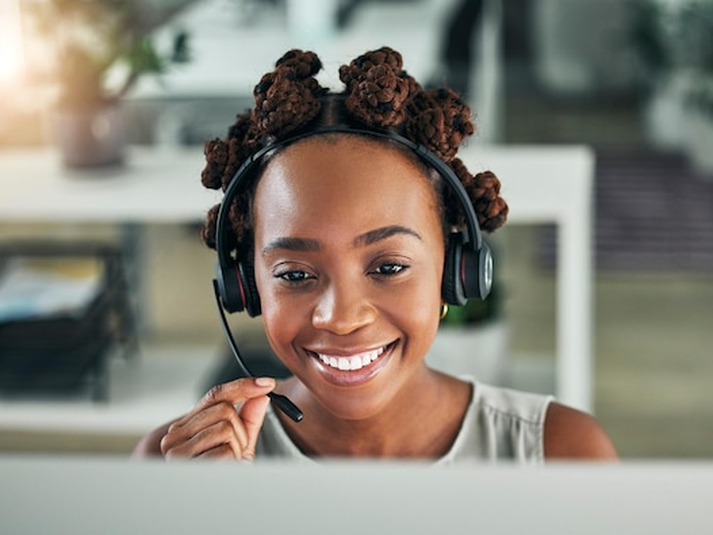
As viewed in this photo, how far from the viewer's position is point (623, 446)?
2.10 meters

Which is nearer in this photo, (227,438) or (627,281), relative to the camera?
(227,438)

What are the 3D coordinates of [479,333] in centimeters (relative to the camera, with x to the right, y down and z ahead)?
(16, 9, 165)

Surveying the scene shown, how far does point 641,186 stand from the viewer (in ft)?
11.1

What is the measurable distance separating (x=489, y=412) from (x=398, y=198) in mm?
150

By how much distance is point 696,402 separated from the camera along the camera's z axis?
7.36 ft

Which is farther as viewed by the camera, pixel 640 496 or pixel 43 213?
pixel 43 213

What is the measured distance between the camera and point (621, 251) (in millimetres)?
2958

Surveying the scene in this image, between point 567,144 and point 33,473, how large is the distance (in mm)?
3553

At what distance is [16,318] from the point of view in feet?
5.98

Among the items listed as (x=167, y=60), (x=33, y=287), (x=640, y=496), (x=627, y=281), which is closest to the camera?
(x=640, y=496)

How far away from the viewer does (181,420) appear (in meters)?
0.54

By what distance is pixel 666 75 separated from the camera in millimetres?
3674

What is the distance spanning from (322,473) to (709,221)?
2.99 meters

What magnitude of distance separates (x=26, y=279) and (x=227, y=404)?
1440 mm

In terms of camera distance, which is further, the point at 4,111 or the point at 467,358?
the point at 4,111

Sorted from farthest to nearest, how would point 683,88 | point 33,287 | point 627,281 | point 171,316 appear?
point 683,88
point 627,281
point 171,316
point 33,287

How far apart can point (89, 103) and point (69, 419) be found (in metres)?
0.43

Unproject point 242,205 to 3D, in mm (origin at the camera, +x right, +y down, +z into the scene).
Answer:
(-48, -26, 538)

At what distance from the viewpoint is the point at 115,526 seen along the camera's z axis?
25cm

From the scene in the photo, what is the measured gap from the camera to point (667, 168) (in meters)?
3.53

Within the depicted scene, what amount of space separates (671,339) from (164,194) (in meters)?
1.31

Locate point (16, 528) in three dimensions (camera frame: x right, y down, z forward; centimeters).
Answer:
(-7, 5, 25)
